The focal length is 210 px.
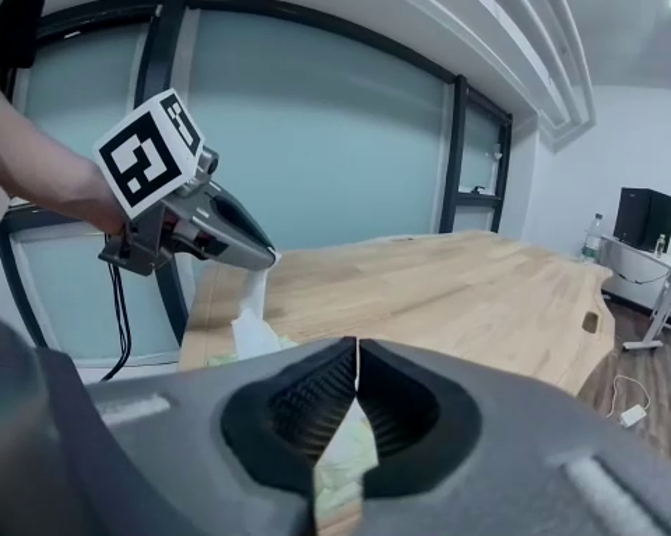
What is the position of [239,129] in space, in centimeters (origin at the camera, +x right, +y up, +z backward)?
(-42.8, 58.3, -75.5)

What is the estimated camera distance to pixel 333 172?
3.326 feet

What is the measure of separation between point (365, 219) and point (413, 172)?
0.465 meters

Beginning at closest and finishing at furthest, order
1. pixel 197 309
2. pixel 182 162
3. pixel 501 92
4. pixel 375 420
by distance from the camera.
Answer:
pixel 375 420 < pixel 182 162 < pixel 197 309 < pixel 501 92

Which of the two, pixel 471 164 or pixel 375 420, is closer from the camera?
pixel 375 420

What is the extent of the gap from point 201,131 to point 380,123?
0.913 metres

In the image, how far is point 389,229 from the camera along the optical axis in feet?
4.336

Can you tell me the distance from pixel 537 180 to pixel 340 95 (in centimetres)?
210.3

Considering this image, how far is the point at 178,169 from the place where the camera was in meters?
0.117

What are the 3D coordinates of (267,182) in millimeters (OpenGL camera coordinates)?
(-320, 389, -906)

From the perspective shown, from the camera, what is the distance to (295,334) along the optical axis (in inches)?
12.85

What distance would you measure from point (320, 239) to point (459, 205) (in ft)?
4.023

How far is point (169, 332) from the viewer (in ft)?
3.000

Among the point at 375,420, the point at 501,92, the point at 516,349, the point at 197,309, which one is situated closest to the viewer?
the point at 375,420

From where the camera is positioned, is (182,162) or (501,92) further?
(501,92)

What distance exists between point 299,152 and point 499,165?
2.006 meters

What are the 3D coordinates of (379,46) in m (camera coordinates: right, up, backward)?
(0.218, 1.187, -0.754)

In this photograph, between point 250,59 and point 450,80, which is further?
point 450,80

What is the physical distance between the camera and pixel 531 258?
647mm

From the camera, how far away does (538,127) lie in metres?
1.180

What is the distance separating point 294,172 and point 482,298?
2.991 feet

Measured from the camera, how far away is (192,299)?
91.8 cm

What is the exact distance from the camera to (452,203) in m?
1.337
